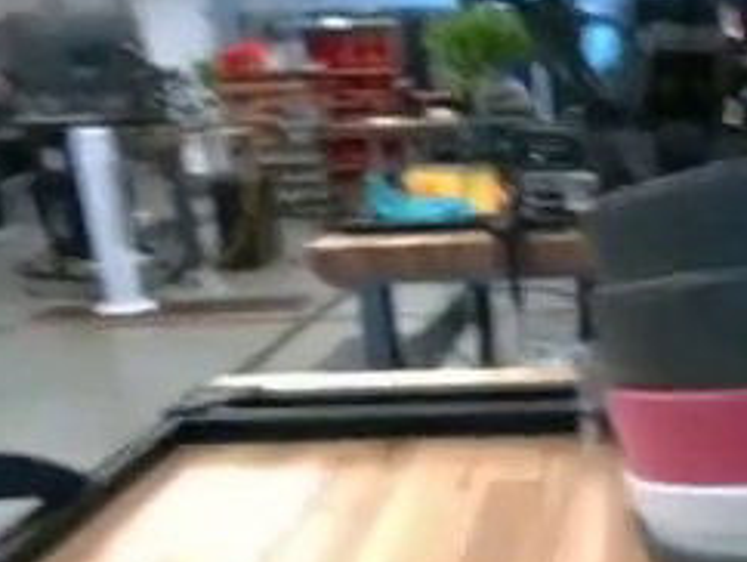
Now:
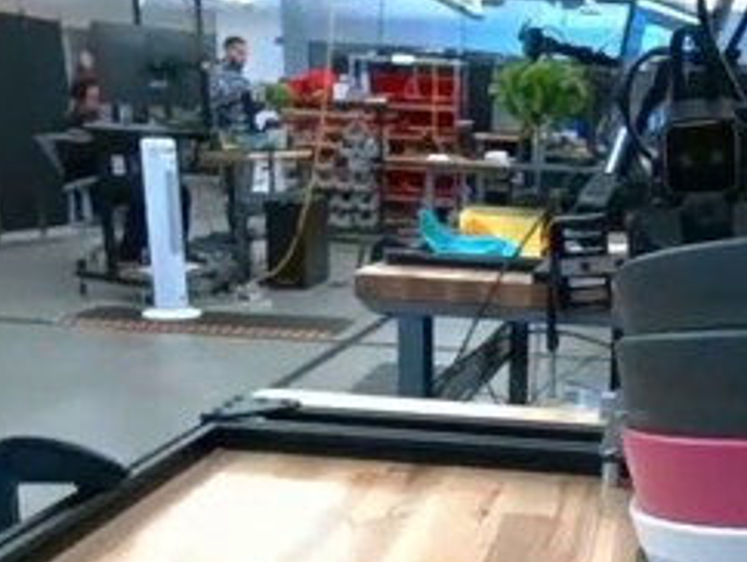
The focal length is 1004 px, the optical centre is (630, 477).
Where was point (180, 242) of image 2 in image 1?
[126, 233]
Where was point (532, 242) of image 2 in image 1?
[486, 198]
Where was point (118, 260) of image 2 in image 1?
[64, 258]
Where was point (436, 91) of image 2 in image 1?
[372, 53]
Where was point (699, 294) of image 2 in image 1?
[672, 237]
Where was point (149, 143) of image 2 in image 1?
[81, 133]
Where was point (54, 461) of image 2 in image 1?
[12, 475]
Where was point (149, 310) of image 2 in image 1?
[101, 306]
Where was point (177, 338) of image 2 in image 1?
[133, 332]
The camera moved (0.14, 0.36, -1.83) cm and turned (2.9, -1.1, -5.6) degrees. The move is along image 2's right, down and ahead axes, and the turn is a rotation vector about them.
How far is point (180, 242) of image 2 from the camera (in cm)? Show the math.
Same point in image 1: (126, 233)
Lens distortion: small
Without the rotation = (126, 233) rotated by (-2.9, 1.1, 5.6) degrees = (179, 242)
Disparity in x = 179 - 180 = -1 px, too small to triangulate
Depth ≈ 539.9 cm
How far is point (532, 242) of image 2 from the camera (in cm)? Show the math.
Same point in image 1: (486, 198)
Lens distortion: small
Without the rotation = (486, 198) rotated by (-2.9, 1.1, 5.6) degrees = (532, 241)
Disparity in y = 241 - 242 = -1 px, too small to triangulate
Depth ≈ 215.3 cm
